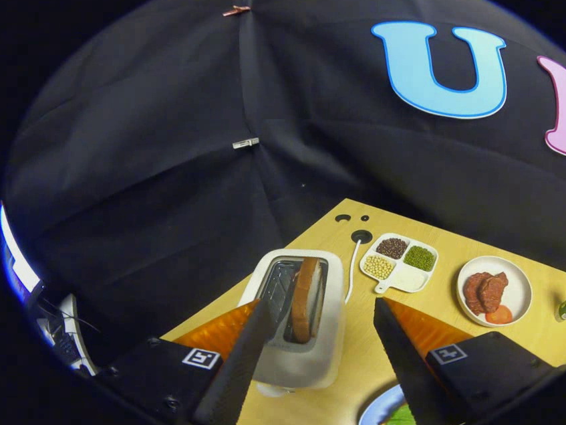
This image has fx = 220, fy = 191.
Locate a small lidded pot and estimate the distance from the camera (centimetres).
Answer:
I'd need a view that shows the small lidded pot, and this one doesn't.
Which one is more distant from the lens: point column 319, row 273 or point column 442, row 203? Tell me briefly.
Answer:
Point column 442, row 203 is the farther one.
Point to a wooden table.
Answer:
column 356, row 371
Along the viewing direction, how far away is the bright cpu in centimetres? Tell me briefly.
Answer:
I can't find the bright cpu in this picture.
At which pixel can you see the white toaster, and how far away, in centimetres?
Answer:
column 297, row 317, 18.4 cm
